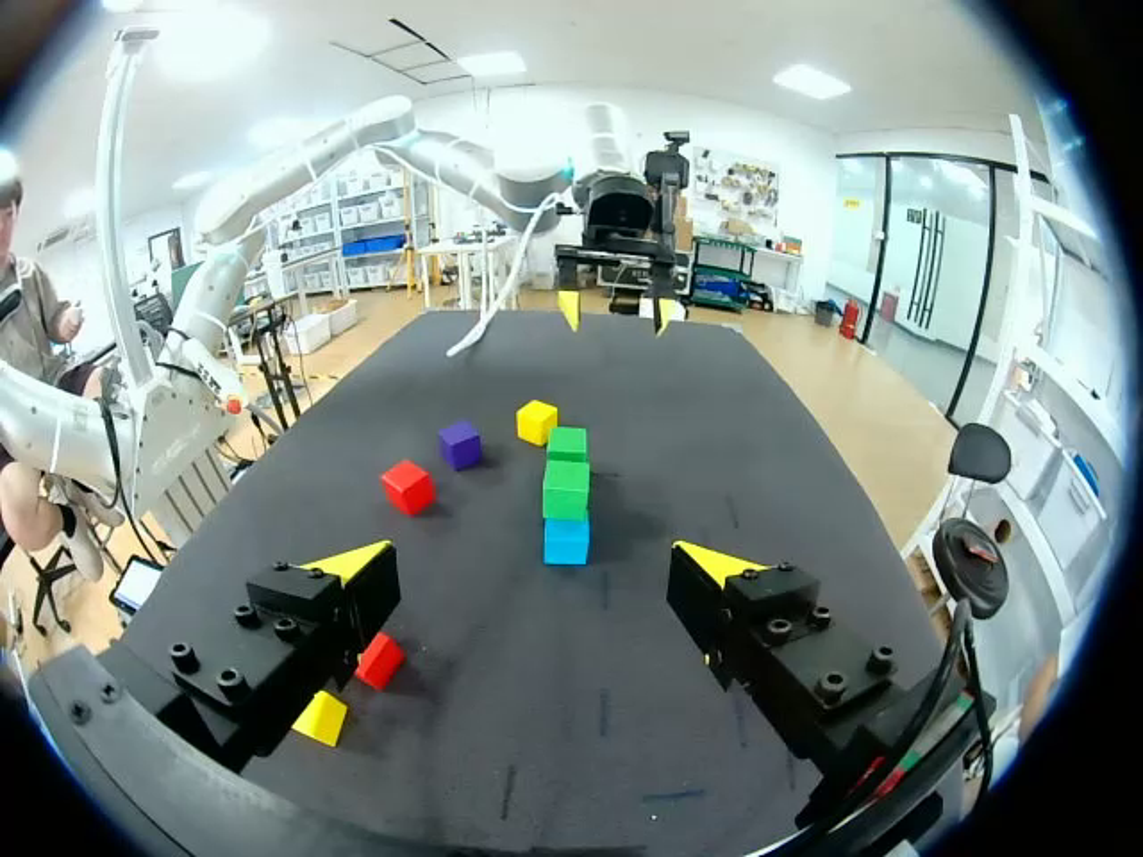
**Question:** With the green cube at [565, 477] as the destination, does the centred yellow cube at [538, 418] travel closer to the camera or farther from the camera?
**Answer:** closer

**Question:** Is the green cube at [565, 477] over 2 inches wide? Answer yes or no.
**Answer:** no

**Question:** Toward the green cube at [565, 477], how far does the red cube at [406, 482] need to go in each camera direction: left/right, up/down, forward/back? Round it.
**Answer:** 5 inches to the right, then 0 inches up, then 1 inch back

